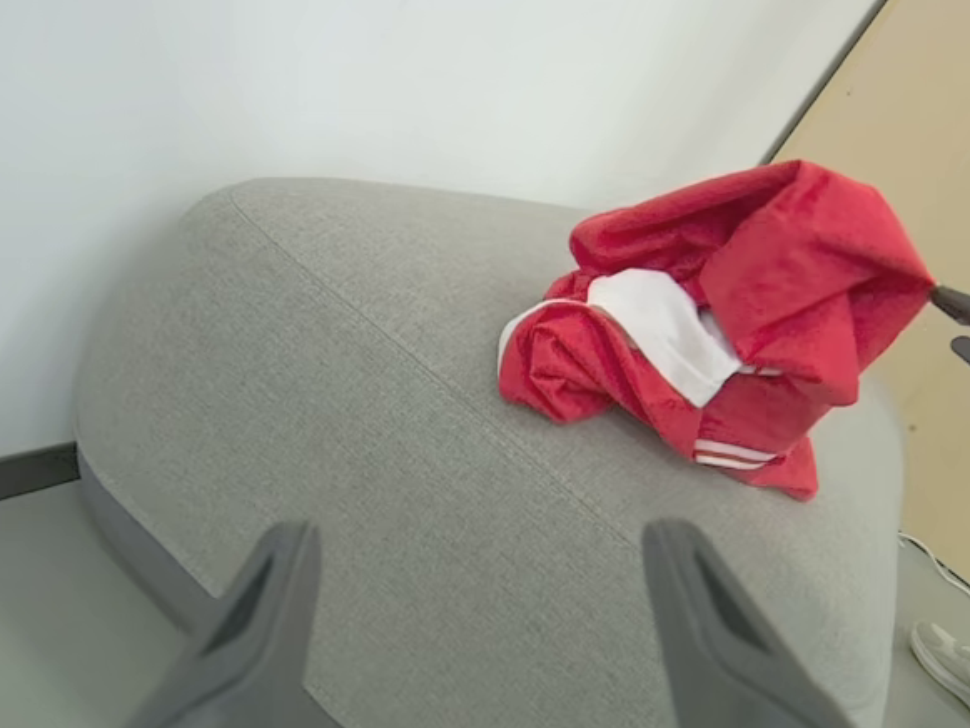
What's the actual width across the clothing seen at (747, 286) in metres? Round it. 0.18
